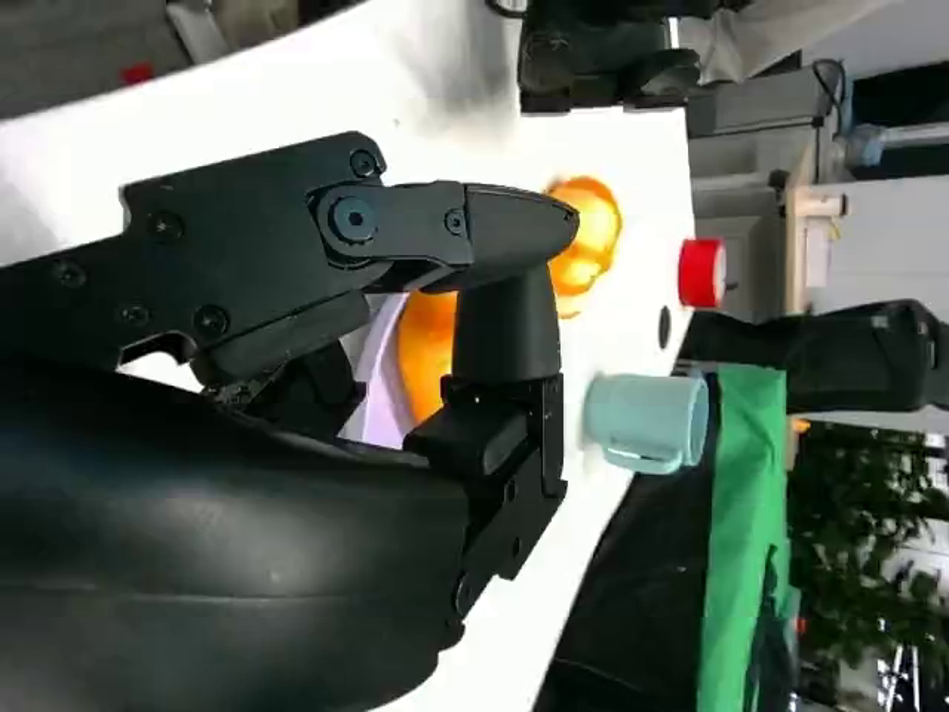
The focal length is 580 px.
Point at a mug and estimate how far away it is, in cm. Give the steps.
Position in the image: (645, 420)
Endpoints: (583, 422), (706, 427)
Span in pixels = sqrt((706 - 583)**2 + (427 - 422)**2) = 123 px
Actual span ~ 11.3 cm
Depth = focal length * actual span / span in pixels = 580 * 11.3 / 123 = 53.3 cm
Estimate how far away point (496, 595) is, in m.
0.429
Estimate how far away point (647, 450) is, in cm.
49.3
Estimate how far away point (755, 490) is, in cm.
98.3
